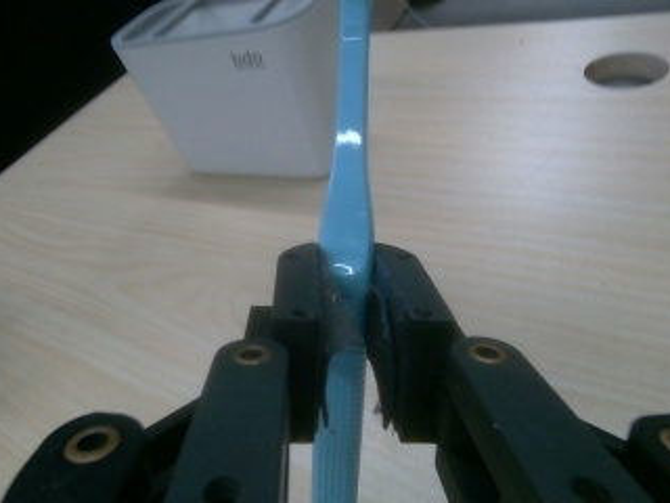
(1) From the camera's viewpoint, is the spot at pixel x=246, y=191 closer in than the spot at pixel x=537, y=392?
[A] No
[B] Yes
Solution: [A] No
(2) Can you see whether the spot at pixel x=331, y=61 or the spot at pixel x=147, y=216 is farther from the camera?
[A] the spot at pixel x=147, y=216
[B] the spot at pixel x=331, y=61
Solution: [A] the spot at pixel x=147, y=216
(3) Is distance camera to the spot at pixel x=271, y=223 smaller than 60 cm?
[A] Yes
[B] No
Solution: [A] Yes
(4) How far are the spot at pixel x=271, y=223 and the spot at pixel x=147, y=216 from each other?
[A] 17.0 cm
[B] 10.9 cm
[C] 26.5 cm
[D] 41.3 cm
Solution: [B] 10.9 cm
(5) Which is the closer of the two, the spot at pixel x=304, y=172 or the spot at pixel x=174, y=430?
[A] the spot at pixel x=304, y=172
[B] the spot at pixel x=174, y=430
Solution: [B] the spot at pixel x=174, y=430
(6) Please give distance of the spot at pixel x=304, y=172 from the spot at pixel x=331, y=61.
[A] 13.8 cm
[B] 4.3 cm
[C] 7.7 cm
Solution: [C] 7.7 cm
